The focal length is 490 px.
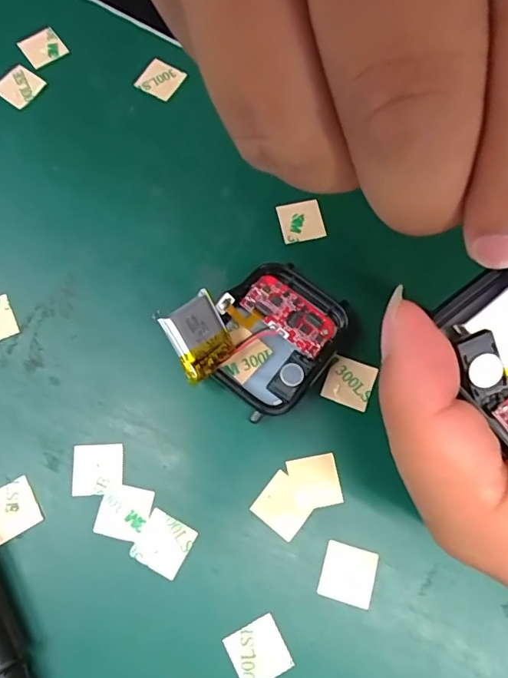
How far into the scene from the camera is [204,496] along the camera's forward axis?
153 mm

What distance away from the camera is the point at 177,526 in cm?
15.0

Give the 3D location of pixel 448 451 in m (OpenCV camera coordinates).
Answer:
(0.035, 0.020, 0.088)

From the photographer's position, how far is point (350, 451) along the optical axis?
15.7cm

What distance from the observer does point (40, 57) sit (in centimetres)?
19.5

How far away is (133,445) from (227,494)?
0.110 ft

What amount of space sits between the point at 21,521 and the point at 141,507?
3.6cm

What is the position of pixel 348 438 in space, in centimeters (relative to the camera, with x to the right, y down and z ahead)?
(3.0, 3.2, 15.8)

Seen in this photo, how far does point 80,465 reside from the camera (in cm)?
15.4

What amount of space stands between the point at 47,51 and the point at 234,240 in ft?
0.358

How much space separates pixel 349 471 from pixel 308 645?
5.0cm

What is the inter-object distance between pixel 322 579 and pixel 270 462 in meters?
0.037

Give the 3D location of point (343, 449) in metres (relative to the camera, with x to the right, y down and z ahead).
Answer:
(0.028, 0.035, 0.157)

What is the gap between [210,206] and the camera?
18.1cm

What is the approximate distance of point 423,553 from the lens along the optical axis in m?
0.148

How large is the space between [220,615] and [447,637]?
0.066 m

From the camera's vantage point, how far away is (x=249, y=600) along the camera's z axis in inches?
5.72

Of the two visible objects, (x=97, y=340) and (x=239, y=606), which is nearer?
(x=239, y=606)

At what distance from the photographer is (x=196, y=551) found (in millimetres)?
148
